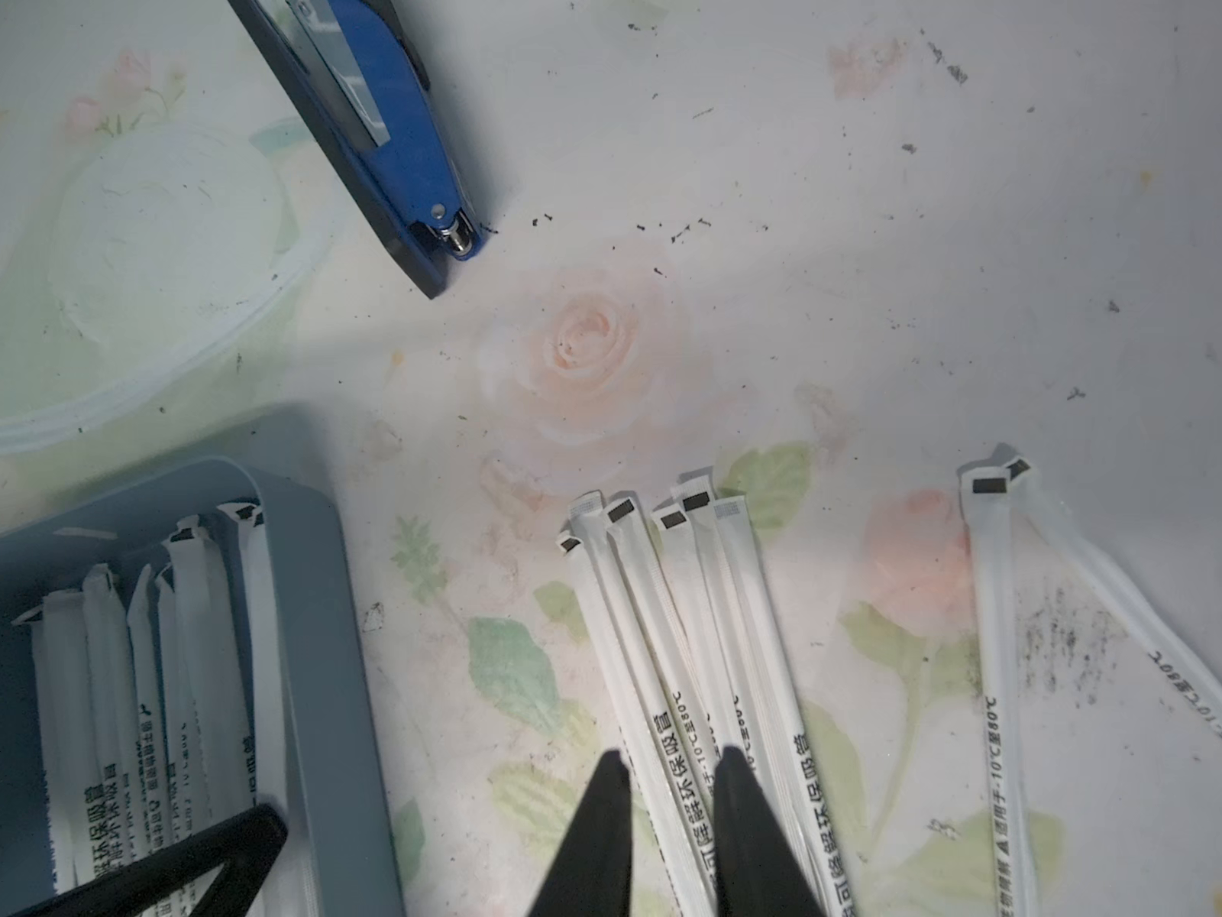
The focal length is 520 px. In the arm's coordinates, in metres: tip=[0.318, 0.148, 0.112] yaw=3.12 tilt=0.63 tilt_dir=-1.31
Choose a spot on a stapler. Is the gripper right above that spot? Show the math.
Stapler: pixel (379, 135)
Where the gripper would land: (710, 660)
Error right in the picture: about -0.137 m
Error up in the picture: about 0.198 m
Picture right, in the arm's axes = (cos(yaw), sin(yaw)) = (cos(3.12), sin(3.12)) = (-1.000, 0.022)
Picture up, in the arm's axes = (-sin(yaw), cos(yaw)) = (-0.022, -1.000)
Move = error right * picture right + error up * picture up = -0.137 * (-1.000, 0.022) + 0.198 * (-0.022, -1.000) = (0.133, -0.201) m
Goal = tip + move = (0.318, 0.148) + (0.133, -0.201) = (0.451, -0.053) m
Length of the move = sqrt(0.133^2 + (-0.201)^2) = 0.241 m
Lined up (within 0.02 m)? 0.241 >= 0.02, so no
